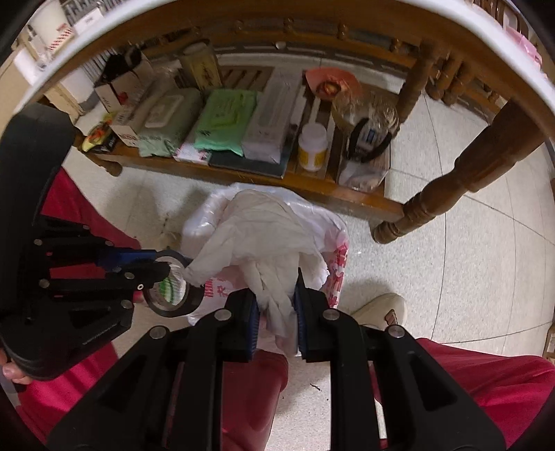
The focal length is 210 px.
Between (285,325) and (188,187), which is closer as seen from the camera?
(285,325)

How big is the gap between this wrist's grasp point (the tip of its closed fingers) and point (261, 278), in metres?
0.030

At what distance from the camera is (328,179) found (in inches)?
14.66

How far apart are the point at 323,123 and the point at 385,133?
159mm

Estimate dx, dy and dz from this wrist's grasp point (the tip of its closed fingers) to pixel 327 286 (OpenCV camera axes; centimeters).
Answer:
(7.6, 6.2, 18.8)

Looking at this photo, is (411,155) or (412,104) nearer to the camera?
(412,104)

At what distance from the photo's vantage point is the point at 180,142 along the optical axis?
1.282 ft

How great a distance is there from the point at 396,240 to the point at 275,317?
1.686ft

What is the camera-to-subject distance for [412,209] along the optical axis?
0.317 meters

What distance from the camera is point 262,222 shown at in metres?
0.111

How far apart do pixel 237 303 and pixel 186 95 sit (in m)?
0.464

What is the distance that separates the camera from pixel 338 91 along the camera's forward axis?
422 millimetres

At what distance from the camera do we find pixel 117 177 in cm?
62.2

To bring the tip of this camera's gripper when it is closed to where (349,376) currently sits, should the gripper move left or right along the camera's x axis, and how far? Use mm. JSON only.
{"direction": "right", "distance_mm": 19}

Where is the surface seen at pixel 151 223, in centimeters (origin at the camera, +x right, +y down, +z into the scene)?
(-37.9, 0.2, 55.9)

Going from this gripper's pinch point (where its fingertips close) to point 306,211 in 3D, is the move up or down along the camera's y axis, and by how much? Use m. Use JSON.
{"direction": "up", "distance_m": 0.053}

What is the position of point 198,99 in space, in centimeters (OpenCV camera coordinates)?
(-17.9, -27.7, 40.0)

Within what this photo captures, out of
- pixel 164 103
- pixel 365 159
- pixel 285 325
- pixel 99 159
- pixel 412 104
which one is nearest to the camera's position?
pixel 285 325

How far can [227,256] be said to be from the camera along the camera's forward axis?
0.109m

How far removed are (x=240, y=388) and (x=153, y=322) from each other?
38.3 cm

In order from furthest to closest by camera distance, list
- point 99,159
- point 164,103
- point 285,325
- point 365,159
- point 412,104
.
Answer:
1. point 99,159
2. point 412,104
3. point 164,103
4. point 365,159
5. point 285,325

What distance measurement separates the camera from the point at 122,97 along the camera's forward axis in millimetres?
364

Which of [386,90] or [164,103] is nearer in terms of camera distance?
[164,103]

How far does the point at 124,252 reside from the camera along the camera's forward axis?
0.423ft

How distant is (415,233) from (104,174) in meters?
1.115

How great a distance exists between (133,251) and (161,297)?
4.2cm

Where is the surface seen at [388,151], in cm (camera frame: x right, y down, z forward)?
(18.0, -11.6, 30.1)
